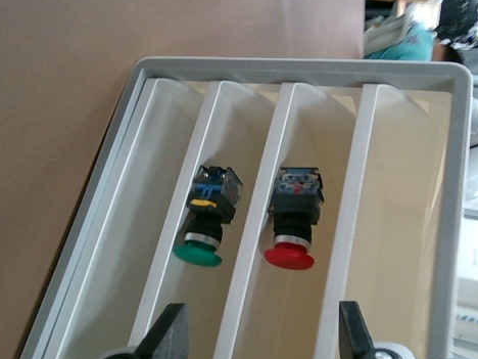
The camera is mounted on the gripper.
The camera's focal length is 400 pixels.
Give the straight-line distance between the red-capped button and the tool tip. Answer in centimeters. Digits only. Answer: 12.3
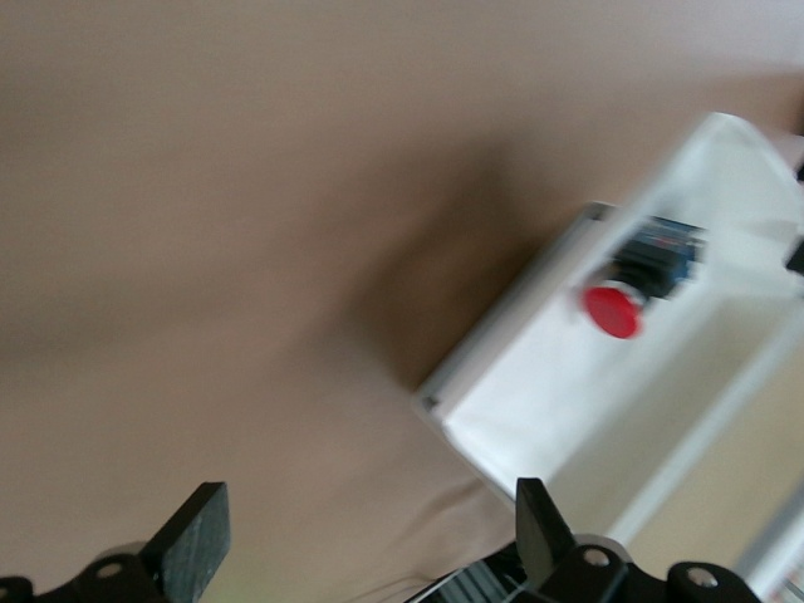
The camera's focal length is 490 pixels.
Give the straight-line distance between the red-capped button and the tool tip. Answer in centimeters. Digits only. Answer: 19.5
